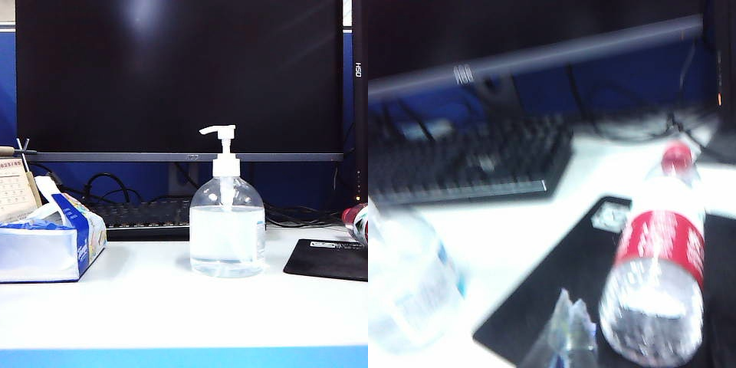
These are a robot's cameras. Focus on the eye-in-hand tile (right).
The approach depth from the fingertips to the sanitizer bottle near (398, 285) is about 4.5 inches.
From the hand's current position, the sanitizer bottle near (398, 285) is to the left.
